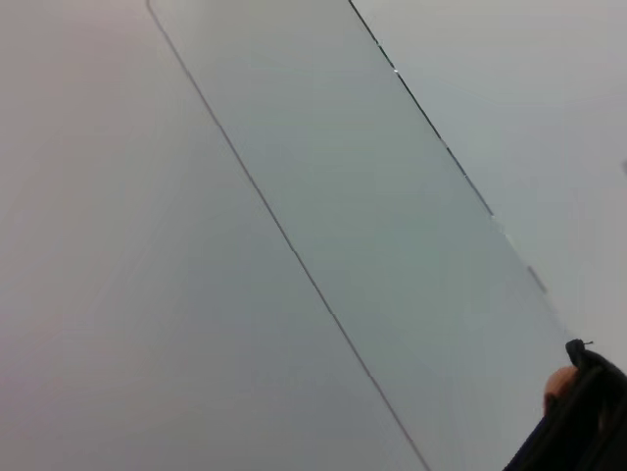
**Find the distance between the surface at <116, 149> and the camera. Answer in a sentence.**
Seen from the camera, the surface at <116, 149> lies at a depth of 494 mm.

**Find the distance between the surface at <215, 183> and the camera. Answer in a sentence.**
Seen from the camera, the surface at <215, 183> lies at a depth of 537 mm.

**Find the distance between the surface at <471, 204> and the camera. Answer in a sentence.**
Seen from the camera, the surface at <471, 204> lies at a depth of 766 mm.

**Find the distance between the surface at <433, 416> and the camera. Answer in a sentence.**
Seen from the camera, the surface at <433, 416> lies at a depth of 574 mm.

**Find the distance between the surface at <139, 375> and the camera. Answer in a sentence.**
Seen from the camera, the surface at <139, 375> lies at a depth of 432 mm.

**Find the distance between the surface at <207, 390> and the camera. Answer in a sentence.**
Seen from the camera, the surface at <207, 390> lies at a depth of 456 mm.

